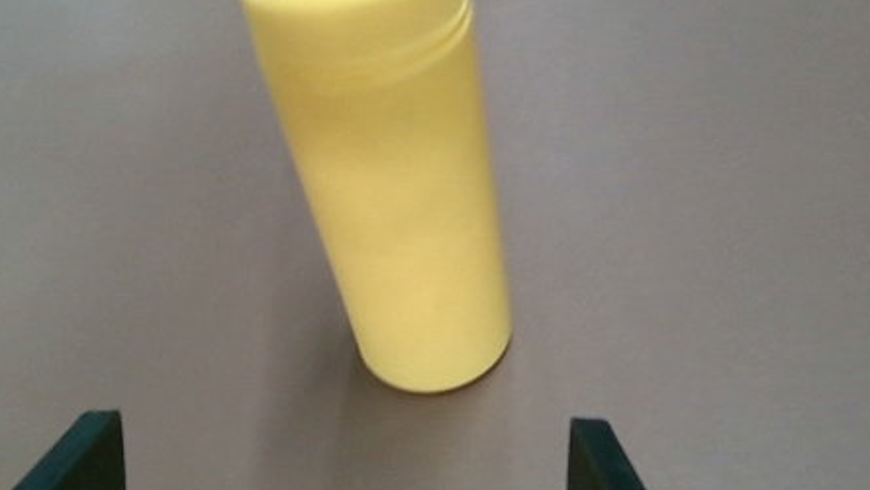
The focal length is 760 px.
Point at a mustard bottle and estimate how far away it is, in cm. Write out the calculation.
Position in the image: (373, 144)
Edge pixels: (270, 93), (478, 51)
Size in pixels = sqrt((478 - 270)^2 + (93 - 51)^2) = 212 px
True size: about 5.9 cm
Depth = focal length * true size / size in pixels = 760 * 5.9 / 212 = 21.2 cm
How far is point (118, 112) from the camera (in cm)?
47.7
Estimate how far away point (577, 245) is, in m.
0.323
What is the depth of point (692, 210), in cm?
32.6
